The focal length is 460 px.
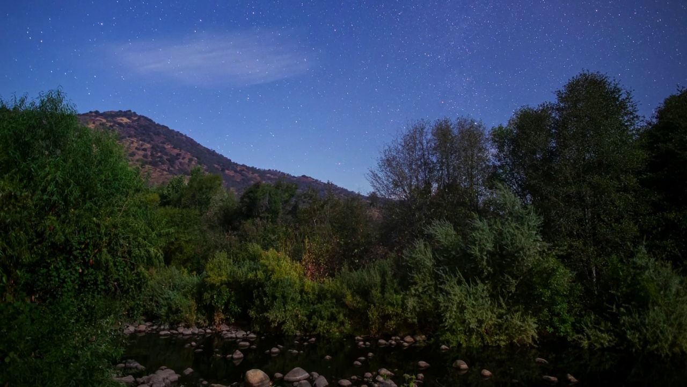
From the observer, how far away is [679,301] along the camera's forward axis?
13586 mm

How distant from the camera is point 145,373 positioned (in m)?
12.4

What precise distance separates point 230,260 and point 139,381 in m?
8.65

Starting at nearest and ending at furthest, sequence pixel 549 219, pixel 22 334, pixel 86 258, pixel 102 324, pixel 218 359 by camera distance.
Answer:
1. pixel 22 334
2. pixel 102 324
3. pixel 86 258
4. pixel 218 359
5. pixel 549 219

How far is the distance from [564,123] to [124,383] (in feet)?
60.5

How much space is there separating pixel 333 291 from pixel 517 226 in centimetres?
729

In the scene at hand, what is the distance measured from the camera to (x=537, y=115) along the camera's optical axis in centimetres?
2030

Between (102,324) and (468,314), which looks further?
(468,314)

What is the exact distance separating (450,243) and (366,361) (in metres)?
5.31

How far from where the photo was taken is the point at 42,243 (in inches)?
391

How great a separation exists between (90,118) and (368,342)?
236 ft

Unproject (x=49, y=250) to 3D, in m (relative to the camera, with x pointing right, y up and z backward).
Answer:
(-6.45, -1.24, -10.01)

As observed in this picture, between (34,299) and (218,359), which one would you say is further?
(218,359)

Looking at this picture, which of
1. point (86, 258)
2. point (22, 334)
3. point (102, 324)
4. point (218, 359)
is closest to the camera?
point (22, 334)

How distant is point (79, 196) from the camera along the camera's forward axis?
10.6 metres

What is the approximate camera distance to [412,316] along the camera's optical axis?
1588cm

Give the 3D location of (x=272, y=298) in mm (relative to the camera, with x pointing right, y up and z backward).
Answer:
(-2827, -4171, -18172)

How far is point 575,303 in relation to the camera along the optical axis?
1546 centimetres

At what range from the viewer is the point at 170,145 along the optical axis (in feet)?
244

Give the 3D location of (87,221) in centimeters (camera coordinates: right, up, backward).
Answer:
(-585, -64, -1046)

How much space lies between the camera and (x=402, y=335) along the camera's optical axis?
55.2ft

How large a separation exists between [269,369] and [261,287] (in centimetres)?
564

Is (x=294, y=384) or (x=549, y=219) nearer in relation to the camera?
(x=294, y=384)
